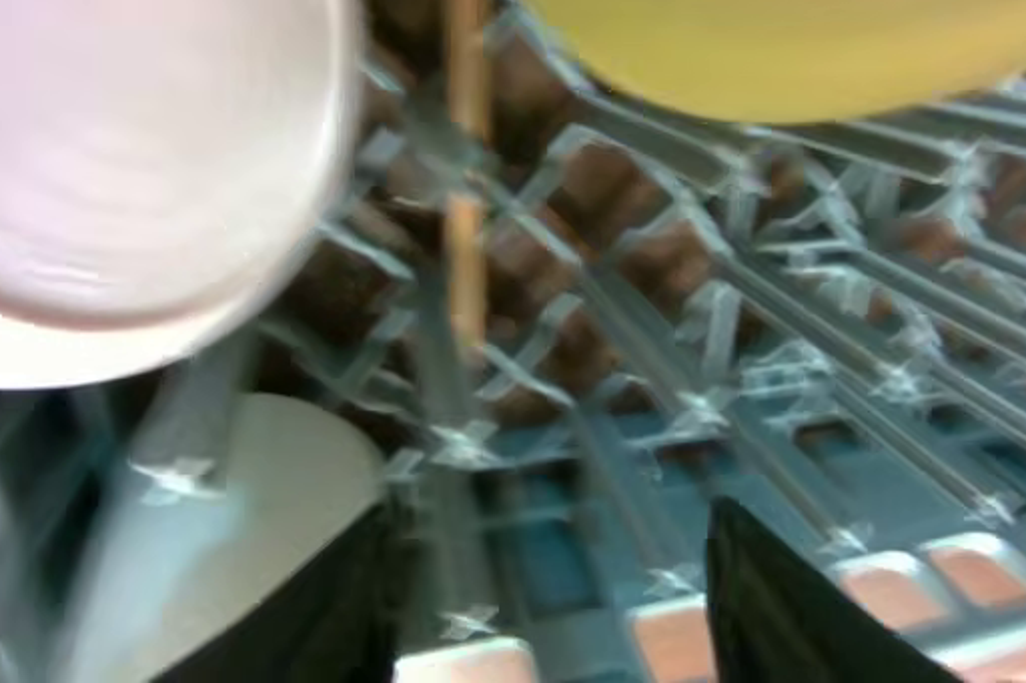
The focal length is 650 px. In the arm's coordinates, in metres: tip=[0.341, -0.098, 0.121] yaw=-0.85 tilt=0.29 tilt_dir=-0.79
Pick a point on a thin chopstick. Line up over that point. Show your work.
Thin chopstick: pixel (467, 263)
Going straight down, the gripper lands at: (474, 390)
Error right in the picture ~ 0.008 m
Error up in the picture ~ 0.012 m
Picture right, in the arm's axes = (cos(yaw), sin(yaw)) = (cos(-0.85), sin(-0.85)) = (0.660, -0.751)
Picture up, in the arm's axes = (-sin(yaw), cos(yaw)) = (0.751, 0.660)
Move = error right * picture right + error up * picture up = 0.008 * (0.660, -0.751) + 0.012 * (0.751, 0.660) = (0.014, 0.002) m
Goal = tip + move = (0.341, -0.098) + (0.014, 0.002) = (0.355, -0.096) m
Length of the move = sqrt(0.014**2 + 0.002**2) = 0.014 m
Lined up to begin with (within 0.02 m)? 0.014 < 0.02, so yes
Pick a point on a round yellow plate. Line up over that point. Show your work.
Round yellow plate: pixel (848, 35)
Going straight down, the gripper lands at: (474, 390)
Error right in the picture ~ 0.039 m
Error up in the picture ~ 0.071 m
Picture right, in the arm's axes = (cos(yaw), sin(yaw)) = (cos(-0.85), sin(-0.85)) = (0.660, -0.751)
Picture up, in the arm's axes = (-sin(yaw), cos(yaw)) = (0.751, 0.660)
Move = error right * picture right + error up * picture up = 0.039 * (0.660, -0.751) + 0.071 * (0.751, 0.660) = (0.079, 0.018) m
Goal = tip + move = (0.341, -0.098) + (0.079, 0.018) = (0.420, -0.080) m
Length of the move = sqrt(0.079**2 + 0.018**2) = 0.081 m
Lined up to begin with (within 0.02 m)? 0.081 >= 0.02, so no
